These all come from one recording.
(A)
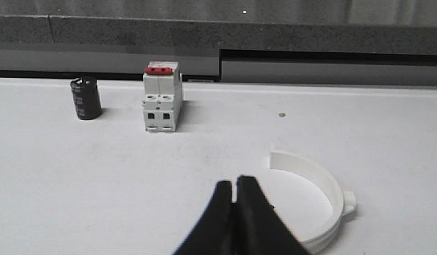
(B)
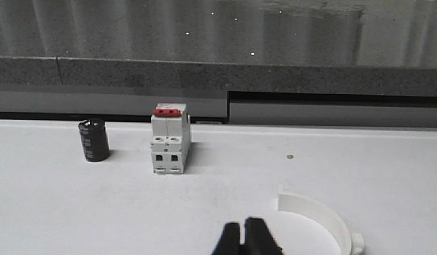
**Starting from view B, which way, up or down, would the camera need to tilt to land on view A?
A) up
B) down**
B

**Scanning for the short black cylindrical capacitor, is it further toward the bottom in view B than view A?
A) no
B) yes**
B

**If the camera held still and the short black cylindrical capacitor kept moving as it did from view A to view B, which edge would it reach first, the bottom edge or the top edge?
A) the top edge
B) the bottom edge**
B

